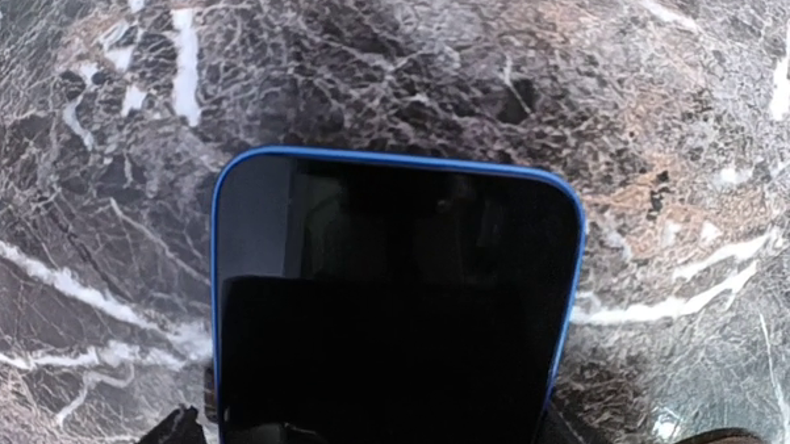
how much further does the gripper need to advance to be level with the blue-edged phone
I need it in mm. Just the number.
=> 5
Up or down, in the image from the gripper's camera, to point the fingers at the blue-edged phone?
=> up
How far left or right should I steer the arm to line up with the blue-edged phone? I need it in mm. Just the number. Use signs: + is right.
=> 5
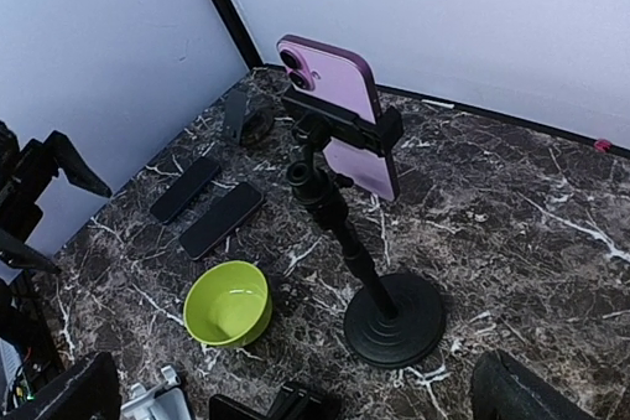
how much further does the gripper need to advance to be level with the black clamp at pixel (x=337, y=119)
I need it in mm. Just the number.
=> 195
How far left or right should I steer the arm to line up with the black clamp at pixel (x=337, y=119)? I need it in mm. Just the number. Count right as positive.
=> 26
